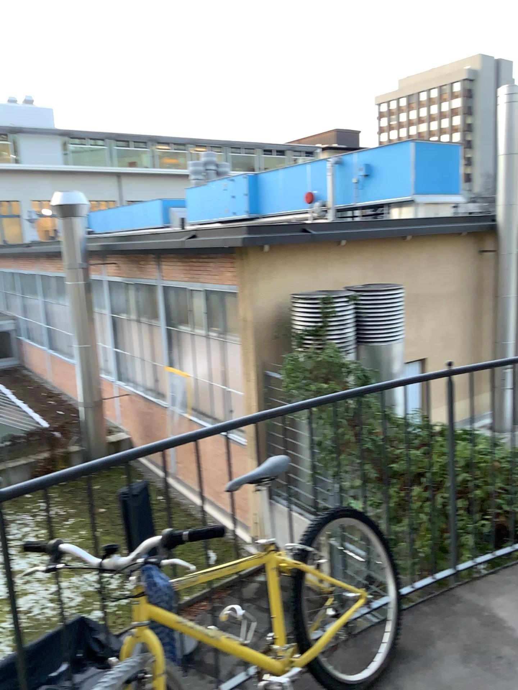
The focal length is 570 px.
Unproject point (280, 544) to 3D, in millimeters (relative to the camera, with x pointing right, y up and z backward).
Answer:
(79, -716, -1977)

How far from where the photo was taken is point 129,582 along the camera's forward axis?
1.76 m

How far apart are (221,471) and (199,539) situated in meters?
0.53

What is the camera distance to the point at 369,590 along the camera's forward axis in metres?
2.19

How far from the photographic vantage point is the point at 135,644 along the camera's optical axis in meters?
1.52

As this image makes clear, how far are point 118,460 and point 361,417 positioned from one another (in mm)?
1039

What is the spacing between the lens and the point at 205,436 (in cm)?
195

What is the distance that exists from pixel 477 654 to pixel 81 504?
164 cm

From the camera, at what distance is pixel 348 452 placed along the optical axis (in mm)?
2320

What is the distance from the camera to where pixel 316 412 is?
7.27ft

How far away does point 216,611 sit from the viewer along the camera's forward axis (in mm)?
1909

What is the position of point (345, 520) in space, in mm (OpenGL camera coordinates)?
(344, -721, -2252)

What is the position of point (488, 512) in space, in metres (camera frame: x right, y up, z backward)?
(1.12, -0.85, -2.79)

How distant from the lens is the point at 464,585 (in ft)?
8.62

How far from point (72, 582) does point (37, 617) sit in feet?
0.43

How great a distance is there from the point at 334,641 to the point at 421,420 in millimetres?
962

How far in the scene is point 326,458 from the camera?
2.26 meters
